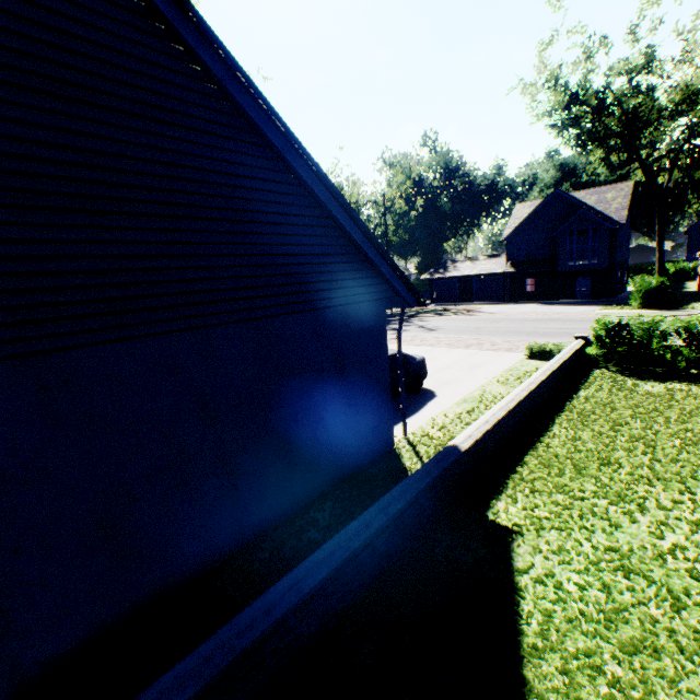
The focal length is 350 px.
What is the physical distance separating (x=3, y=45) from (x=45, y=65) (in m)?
0.30

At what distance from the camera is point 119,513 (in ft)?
13.9

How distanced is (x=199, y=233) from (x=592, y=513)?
7192 millimetres

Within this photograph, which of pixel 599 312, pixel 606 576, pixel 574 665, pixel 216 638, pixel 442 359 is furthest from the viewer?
pixel 599 312

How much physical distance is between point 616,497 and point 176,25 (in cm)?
909

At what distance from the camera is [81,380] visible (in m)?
3.87

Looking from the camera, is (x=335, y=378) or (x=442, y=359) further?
(x=442, y=359)

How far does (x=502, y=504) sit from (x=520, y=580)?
1.57m

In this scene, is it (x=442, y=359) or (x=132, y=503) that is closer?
(x=132, y=503)

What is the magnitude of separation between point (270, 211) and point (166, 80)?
1930 millimetres

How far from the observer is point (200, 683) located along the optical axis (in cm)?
293

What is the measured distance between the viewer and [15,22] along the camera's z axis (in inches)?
131

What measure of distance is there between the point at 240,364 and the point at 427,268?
7308 cm

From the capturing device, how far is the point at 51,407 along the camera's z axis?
371 centimetres

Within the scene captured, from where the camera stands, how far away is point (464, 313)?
32.9m

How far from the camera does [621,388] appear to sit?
10547mm

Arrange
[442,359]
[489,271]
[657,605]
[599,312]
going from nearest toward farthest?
[657,605], [442,359], [599,312], [489,271]

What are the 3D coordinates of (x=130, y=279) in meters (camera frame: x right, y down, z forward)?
(-2.60, -0.84, 4.15)

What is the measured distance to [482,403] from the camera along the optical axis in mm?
10516

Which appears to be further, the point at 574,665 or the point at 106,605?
the point at 106,605

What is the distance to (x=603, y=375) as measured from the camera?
12.1 metres

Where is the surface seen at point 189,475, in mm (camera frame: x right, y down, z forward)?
(-2209, 1726, 4824)

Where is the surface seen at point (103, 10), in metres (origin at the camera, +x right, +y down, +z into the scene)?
(-2.68, -3.69, 3.80)
